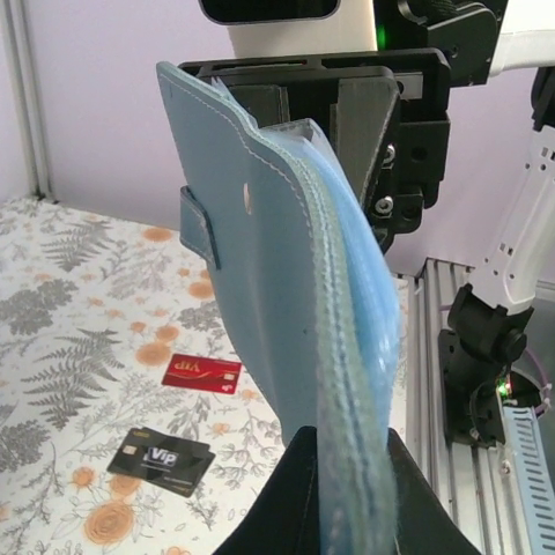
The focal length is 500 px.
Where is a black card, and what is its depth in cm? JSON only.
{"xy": [165, 459], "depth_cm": 49.8}
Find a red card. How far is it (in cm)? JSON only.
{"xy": [206, 375], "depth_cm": 60.1}
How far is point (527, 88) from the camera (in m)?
0.745
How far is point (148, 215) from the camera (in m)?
0.933
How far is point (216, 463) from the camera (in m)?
0.505
